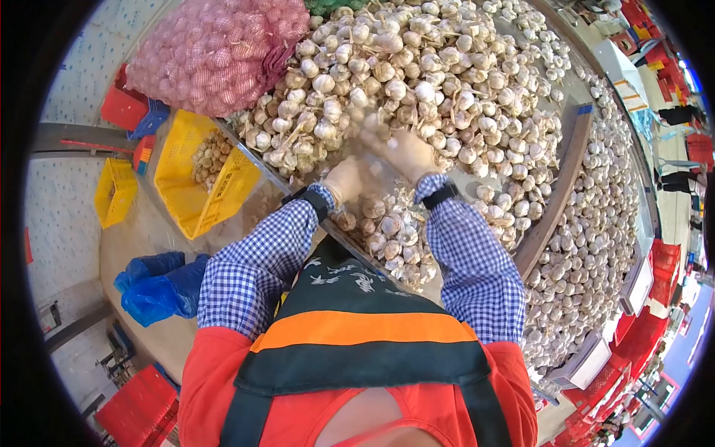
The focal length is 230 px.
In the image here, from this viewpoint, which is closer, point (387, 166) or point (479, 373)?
point (479, 373)

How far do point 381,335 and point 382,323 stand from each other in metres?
0.017

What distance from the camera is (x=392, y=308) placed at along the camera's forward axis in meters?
0.263

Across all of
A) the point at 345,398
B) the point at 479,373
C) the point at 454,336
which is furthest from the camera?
the point at 454,336

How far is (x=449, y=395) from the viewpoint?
16.3cm

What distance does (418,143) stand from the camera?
426mm

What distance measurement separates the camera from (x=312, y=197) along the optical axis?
0.388m

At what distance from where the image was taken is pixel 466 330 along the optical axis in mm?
241

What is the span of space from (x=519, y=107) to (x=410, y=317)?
571mm

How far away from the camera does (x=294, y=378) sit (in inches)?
6.18

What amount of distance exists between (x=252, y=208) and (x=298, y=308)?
1628 mm

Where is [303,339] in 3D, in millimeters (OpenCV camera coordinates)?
(-70, 114, 197)

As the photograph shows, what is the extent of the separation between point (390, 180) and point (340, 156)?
13.7 centimetres

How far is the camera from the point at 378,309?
255 mm

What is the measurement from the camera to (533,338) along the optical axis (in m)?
0.595

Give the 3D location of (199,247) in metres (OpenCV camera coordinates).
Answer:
(-1.950, 0.265, 1.995)

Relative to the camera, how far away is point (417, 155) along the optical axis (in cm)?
41.2

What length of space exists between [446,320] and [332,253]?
0.322 metres

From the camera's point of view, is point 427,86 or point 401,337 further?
point 427,86

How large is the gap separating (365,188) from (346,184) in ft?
0.324

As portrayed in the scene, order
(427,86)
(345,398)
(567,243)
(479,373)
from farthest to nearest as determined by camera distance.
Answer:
(567,243), (427,86), (479,373), (345,398)

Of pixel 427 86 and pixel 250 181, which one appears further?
pixel 250 181

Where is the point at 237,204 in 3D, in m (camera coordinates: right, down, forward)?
(-0.728, -0.102, 1.058)
